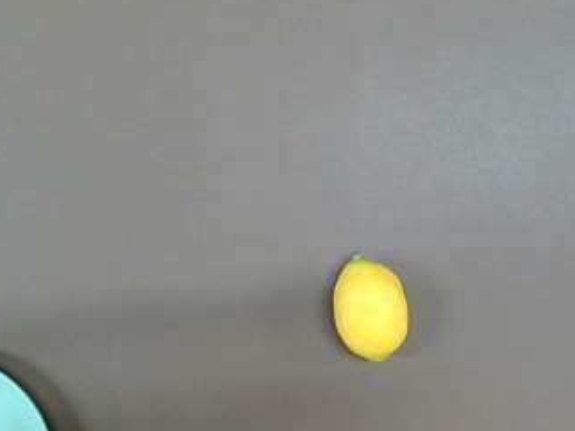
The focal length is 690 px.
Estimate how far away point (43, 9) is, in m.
0.570
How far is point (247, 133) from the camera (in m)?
0.588
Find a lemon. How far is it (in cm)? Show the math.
Location: (372, 317)
Endpoints: (371, 260), (371, 360)
Size in the image = 360 − 260 = 100 px
True size ≈ 8.2 cm
Depth = focal length × true size ÷ size in the image = 690 × 8.2 ÷ 100 = 56.6 cm
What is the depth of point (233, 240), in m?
0.601
